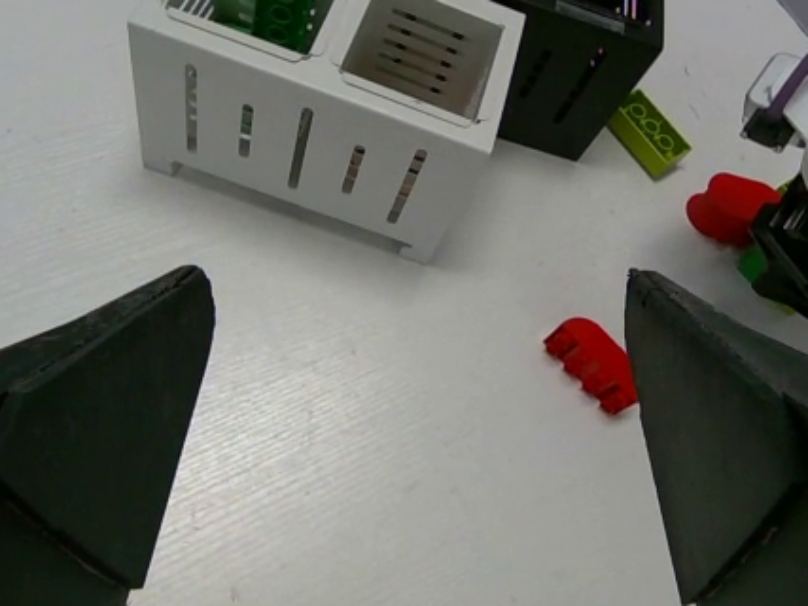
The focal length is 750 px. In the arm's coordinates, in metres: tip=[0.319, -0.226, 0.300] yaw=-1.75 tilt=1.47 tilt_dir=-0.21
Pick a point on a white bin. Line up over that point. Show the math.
White bin: pixel (369, 129)
Spot straight below the gripper: (274, 531)
Gap right in the picture ≈ 0.015 m
Gap up in the picture ≈ 0.172 m
Picture right, in the arm's axes = (cos(yaw), sin(yaw)) = (cos(-1.75), sin(-1.75)) = (-0.178, -0.984)
Picture up, in the arm's axes = (-sin(yaw), cos(yaw)) = (0.984, -0.178)
Move = gap right · picture right + gap up · picture up = 0.015 · (-0.178, -0.984) + 0.172 · (0.984, -0.178) = (0.167, -0.045) m
New position = tip + move = (0.319, -0.226) + (0.167, -0.045) = (0.486, -0.271) m
Length of the move = √(0.167² + (-0.045)²) = 0.173 m
Already lined up (within 0.02 m)? 0.173 ≥ 0.02, so no
